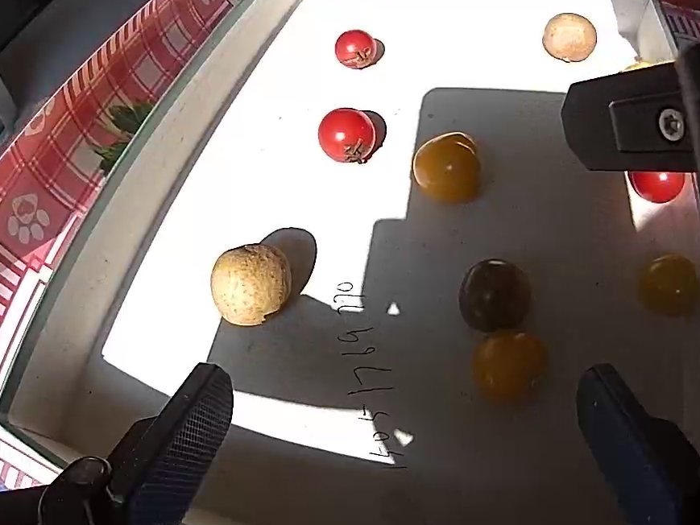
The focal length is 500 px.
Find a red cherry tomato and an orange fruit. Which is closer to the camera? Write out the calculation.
Red cherry tomato: at (347, 132), depth ≈ 17.9 cm
Orange fruit: at (508, 365), depth ≈ 13.2 cm
Comparison: 13.2 < 17.9
Closer: orange fruit
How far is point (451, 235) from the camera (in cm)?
17.6
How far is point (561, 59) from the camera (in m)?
0.236
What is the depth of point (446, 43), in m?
0.241
